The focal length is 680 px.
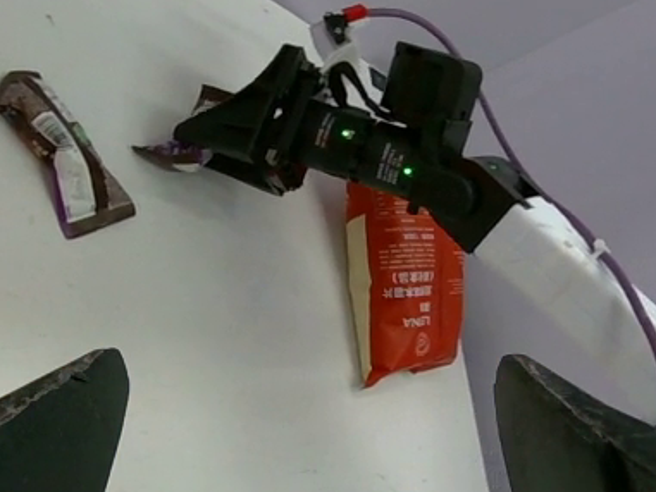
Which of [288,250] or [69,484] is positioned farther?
[288,250]

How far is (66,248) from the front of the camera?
49.7 centimetres

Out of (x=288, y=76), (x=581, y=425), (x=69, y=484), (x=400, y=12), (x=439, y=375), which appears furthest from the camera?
(x=439, y=375)

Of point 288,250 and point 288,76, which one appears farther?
point 288,250

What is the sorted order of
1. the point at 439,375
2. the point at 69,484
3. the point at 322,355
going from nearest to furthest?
the point at 69,484
the point at 322,355
the point at 439,375

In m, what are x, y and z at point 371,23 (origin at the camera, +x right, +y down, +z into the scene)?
(0.056, -0.288, 0.895)

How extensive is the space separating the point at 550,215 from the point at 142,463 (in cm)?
35.2

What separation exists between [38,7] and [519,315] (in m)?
0.687

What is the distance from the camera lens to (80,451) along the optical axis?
122mm

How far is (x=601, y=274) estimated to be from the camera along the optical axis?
473mm

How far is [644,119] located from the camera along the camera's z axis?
0.875 m

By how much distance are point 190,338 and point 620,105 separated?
2.159ft

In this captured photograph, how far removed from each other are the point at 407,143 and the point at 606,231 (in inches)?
18.32

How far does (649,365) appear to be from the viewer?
45.3 centimetres

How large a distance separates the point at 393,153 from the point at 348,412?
289 mm

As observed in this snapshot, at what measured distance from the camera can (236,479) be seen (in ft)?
1.805

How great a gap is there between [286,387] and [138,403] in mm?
167

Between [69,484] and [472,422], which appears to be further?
[472,422]

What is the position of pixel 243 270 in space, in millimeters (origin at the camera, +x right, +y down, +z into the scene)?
(-79, 24, 634)

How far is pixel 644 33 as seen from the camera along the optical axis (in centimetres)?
89.5

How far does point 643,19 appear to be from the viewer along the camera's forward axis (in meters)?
0.900

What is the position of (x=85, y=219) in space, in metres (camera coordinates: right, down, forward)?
(-0.182, -0.020, 0.511)

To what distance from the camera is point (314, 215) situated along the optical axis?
749 mm
